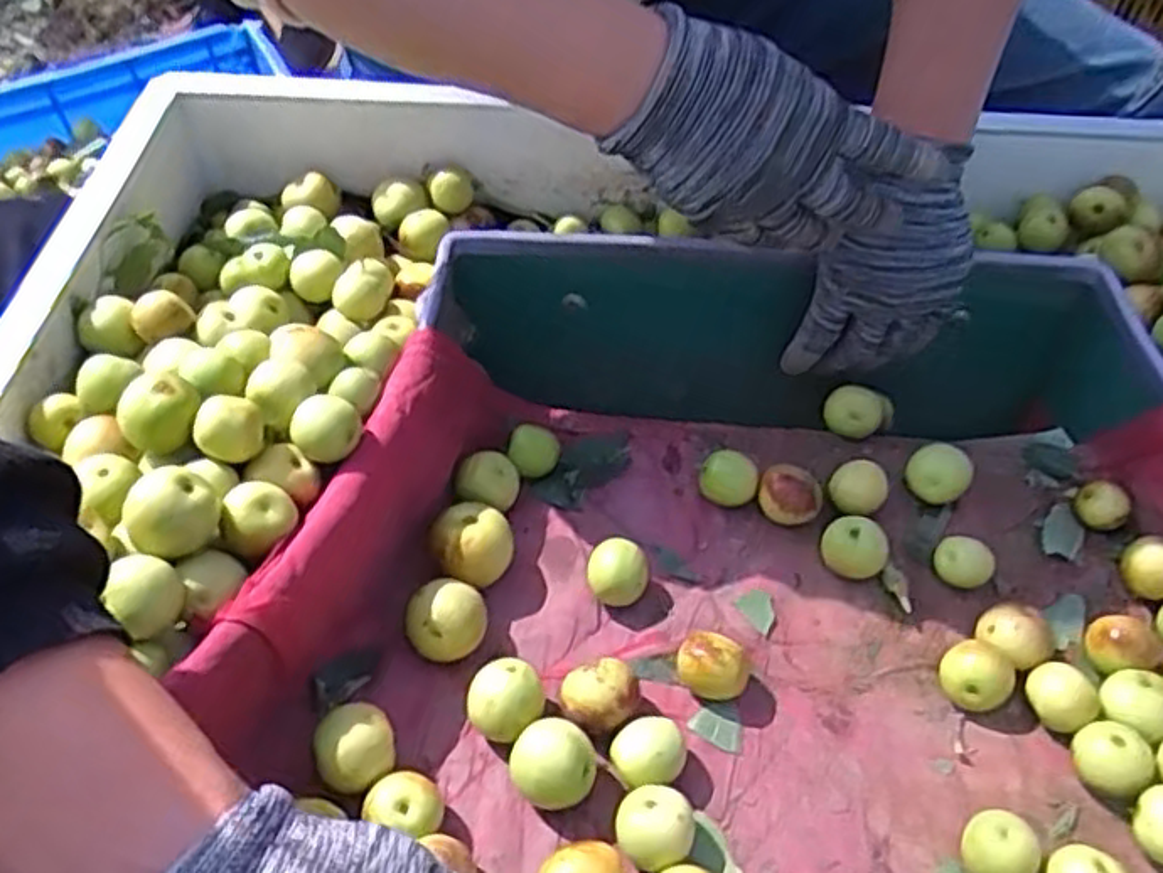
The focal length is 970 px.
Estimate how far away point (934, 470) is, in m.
0.527
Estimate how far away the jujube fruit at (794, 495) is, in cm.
53.0
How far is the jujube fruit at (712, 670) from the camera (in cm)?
46.1
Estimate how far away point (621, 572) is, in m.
0.485
